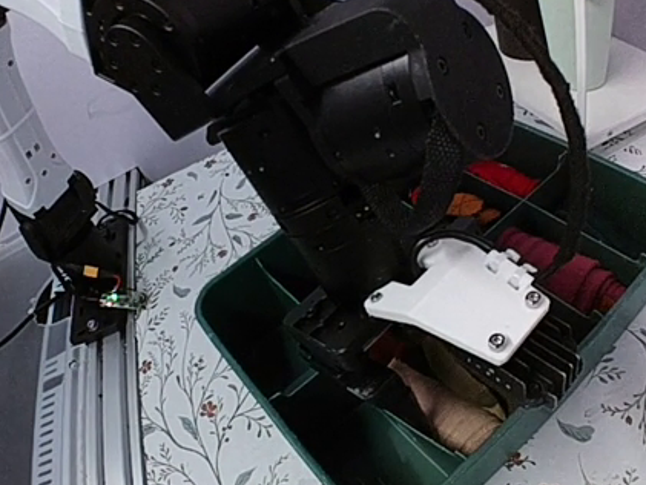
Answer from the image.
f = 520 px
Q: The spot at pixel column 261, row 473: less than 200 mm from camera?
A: no
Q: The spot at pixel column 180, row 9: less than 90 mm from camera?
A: no
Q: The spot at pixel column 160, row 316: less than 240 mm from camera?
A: no
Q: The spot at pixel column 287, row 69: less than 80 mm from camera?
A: no
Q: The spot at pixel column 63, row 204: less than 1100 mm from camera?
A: yes
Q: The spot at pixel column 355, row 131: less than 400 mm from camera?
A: yes
